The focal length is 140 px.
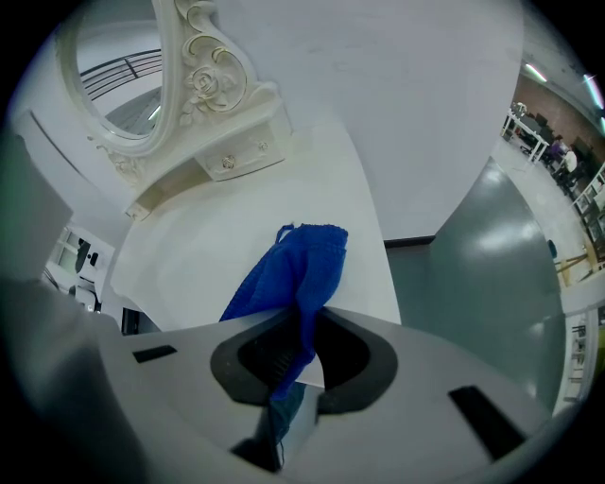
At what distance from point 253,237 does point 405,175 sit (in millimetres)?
500

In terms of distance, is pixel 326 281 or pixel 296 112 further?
pixel 296 112

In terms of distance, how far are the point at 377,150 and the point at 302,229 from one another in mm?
384

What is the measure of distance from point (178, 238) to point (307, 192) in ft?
0.892

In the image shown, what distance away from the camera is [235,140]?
0.635ft

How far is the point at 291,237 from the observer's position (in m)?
0.122

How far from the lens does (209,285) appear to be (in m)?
0.163

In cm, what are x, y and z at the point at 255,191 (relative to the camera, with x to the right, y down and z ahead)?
(-8.1, -8.1, 22.4)

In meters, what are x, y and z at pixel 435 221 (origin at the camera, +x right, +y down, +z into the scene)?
(0.684, -0.096, 0.591)

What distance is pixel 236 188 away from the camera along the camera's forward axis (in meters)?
0.246

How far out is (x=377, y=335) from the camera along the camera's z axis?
0.062 meters

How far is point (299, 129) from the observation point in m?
0.306

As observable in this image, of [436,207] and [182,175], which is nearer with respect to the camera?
[182,175]

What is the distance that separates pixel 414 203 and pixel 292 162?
0.547 meters

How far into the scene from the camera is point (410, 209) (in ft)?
1.758

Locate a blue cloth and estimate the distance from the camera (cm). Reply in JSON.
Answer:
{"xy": [292, 278], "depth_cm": 10.9}

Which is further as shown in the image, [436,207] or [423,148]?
[436,207]

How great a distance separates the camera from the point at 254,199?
0.701 feet
